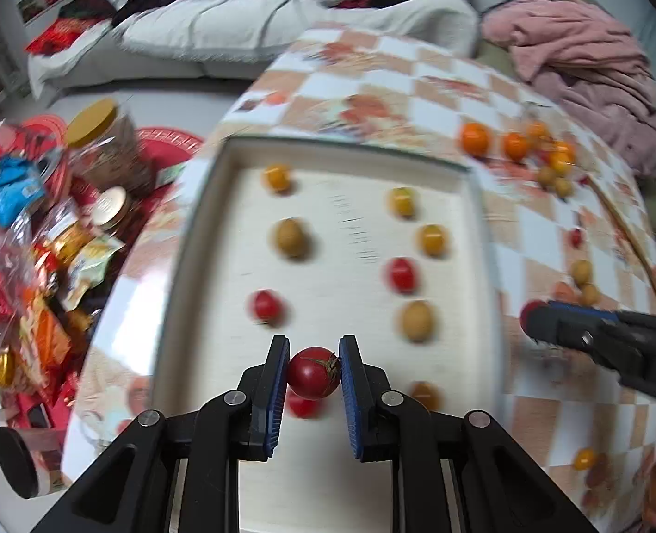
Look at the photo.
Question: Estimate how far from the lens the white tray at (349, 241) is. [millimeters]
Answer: The depth is 207 millimeters.

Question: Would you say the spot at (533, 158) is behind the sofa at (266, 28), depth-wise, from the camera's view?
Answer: No

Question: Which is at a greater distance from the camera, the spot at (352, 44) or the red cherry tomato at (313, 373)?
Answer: The spot at (352, 44), I'd say.

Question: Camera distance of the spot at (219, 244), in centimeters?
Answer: Estimated at 19.9 centimeters.

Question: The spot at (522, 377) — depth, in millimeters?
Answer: Depth: 179 millimeters.

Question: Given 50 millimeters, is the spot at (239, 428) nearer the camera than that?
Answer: No

